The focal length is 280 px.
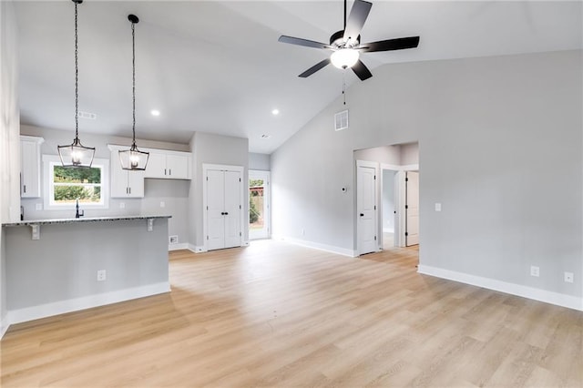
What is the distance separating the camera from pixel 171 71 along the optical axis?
4.55m

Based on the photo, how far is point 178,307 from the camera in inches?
133

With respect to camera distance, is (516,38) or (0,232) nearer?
(0,232)

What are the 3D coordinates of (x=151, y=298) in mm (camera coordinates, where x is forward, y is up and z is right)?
(3693, -1393, -1867)

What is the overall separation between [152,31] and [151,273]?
10.8 feet

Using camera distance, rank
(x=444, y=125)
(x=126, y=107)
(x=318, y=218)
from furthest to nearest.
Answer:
1. (x=318, y=218)
2. (x=126, y=107)
3. (x=444, y=125)

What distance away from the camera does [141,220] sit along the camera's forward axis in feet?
12.4

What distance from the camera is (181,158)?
22.1ft

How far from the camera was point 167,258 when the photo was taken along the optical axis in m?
3.96

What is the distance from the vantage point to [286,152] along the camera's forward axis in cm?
781

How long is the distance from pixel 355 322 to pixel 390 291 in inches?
46.4

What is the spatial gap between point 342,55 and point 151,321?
3.33 meters

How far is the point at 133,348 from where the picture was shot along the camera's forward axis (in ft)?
8.14

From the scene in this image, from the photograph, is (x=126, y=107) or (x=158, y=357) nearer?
(x=158, y=357)

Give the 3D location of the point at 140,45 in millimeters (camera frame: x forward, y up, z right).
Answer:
(3957, 2118, -2157)

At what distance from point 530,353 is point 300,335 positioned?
200 centimetres

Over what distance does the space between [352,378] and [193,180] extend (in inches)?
225

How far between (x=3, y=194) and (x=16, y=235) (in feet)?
1.61

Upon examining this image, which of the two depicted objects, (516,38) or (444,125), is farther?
(444,125)

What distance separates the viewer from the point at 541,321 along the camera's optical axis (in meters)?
2.99

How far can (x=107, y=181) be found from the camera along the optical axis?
6066mm

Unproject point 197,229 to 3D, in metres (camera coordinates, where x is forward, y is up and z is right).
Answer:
(6.56, -0.85, -2.24)

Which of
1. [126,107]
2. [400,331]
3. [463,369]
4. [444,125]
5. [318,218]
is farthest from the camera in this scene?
[318,218]
